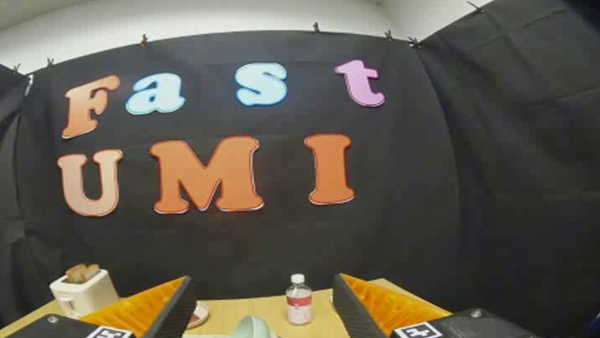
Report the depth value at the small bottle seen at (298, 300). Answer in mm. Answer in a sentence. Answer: The picture puts the small bottle seen at (298, 300) at a depth of 556 millimeters.
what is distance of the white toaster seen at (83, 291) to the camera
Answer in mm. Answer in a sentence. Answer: The depth of the white toaster seen at (83, 291) is 438 millimeters.
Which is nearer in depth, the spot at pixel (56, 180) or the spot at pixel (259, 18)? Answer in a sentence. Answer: When the spot at pixel (56, 180) and the spot at pixel (259, 18) are compared by distance to the camera, the closer is the spot at pixel (56, 180).
